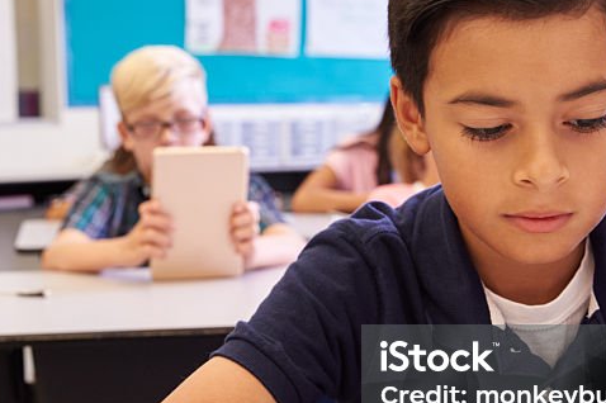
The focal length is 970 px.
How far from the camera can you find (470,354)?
0.90m

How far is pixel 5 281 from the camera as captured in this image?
1813mm

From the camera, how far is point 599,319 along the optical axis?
2.96 feet

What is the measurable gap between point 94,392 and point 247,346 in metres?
0.75

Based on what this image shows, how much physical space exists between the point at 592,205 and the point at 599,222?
0.23ft

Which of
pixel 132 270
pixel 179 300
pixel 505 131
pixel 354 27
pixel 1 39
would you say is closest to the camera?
pixel 505 131

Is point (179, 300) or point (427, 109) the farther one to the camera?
point (179, 300)

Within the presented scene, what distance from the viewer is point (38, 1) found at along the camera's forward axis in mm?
4955

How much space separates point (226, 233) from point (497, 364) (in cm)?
94

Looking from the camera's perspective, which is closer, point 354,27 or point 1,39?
point 1,39

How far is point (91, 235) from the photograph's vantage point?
206 cm

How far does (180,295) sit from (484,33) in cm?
96

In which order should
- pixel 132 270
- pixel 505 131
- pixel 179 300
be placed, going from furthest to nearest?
1. pixel 132 270
2. pixel 179 300
3. pixel 505 131

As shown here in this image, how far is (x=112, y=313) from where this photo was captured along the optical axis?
1.51 m

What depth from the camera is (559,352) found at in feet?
3.04

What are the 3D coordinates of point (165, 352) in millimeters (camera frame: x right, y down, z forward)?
(-212, 234, 1477)

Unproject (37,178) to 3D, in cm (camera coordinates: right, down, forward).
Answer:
(-126, -11, 450)

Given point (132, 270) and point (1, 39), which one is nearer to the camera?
point (132, 270)

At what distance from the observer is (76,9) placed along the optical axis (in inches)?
195

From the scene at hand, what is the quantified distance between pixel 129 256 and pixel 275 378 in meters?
1.04

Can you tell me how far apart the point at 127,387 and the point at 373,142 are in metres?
1.78

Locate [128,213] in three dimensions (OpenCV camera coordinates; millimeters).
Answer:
(-387, 27, 2123)

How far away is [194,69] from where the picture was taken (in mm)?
2095
